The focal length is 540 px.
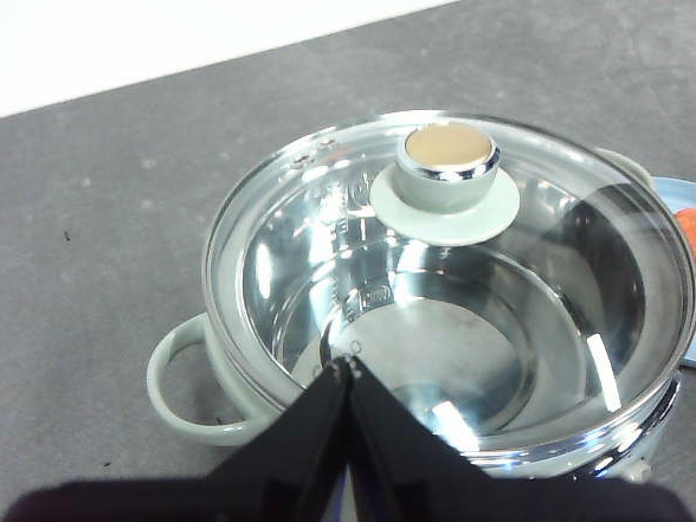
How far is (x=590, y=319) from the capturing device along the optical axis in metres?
0.312

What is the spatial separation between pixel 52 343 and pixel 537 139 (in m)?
0.387

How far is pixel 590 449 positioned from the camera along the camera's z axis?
0.202m

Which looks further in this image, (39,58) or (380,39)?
(380,39)

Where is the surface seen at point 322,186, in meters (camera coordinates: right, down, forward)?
(-0.016, -0.048, 0.346)

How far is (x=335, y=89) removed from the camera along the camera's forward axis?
2.299 ft

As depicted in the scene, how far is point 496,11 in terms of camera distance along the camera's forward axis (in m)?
0.857

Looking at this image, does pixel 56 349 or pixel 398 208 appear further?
pixel 56 349

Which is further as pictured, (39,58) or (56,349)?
(39,58)

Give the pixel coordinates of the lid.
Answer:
[552,265]

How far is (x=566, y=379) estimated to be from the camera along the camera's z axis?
0.316 meters

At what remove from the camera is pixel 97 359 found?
410 mm

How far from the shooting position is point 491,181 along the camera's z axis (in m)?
0.238

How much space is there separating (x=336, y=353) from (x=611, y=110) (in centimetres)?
46.7

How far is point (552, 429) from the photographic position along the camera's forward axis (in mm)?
202

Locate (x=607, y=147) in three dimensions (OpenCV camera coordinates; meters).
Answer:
(0.274, -0.120, 0.573)

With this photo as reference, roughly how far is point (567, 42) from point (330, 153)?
1.881 ft

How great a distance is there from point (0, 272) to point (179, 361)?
211mm
